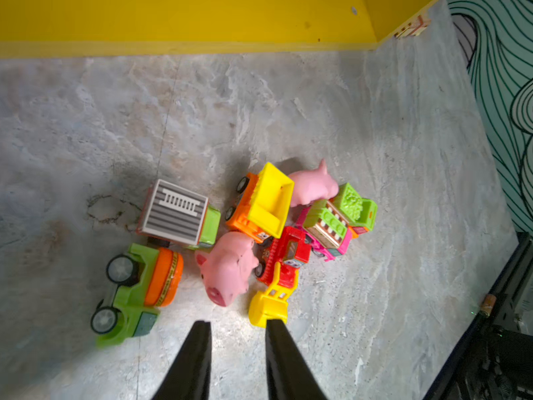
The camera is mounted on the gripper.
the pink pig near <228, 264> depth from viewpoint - 12.7cm
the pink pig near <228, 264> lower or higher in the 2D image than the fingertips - Higher
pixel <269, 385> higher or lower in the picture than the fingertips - Lower
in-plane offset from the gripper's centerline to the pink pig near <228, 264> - Left: 0.6cm, up: 0.2cm
